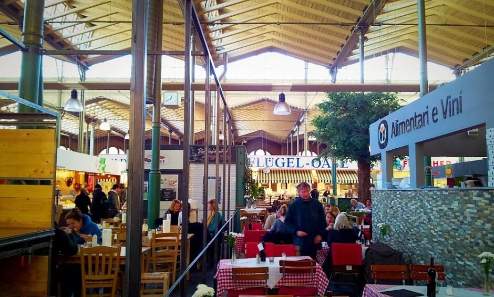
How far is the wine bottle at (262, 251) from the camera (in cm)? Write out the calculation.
Endpoints: (261, 241), (263, 261)
Real size ≈ 25.3 cm
Size in pixels = √((263 - 261)² + (261 - 241)²) = 20 px
Focal length ≈ 430 px
Depth = focal length · real size / size in pixels = 430 · 25.3 / 20 = 544.0 cm
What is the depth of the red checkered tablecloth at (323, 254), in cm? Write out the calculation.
Endpoints: (325, 242), (319, 265)
Real size ≈ 37.4 cm
Size in pixels = √((325 - 319)² + (265 - 242)²) = 24 px
Depth = focal length · real size / size in pixels = 430 · 37.4 / 24 = 670.1 cm
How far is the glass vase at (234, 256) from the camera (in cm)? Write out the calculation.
Endpoints: (233, 247), (234, 263)
Real size ≈ 20.0 cm
Size in pixels = √((234 - 233)² + (263 - 247)²) = 16 px
Depth = focal length · real size / size in pixels = 430 · 20.0 / 16 = 537.5 cm
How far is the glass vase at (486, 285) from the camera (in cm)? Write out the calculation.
Endpoints: (485, 273), (485, 295)
Real size ≈ 19.3 cm
Size in pixels = 295 - 273 = 22 px
Depth = focal length · real size / size in pixels = 430 · 19.3 / 22 = 377.2 cm
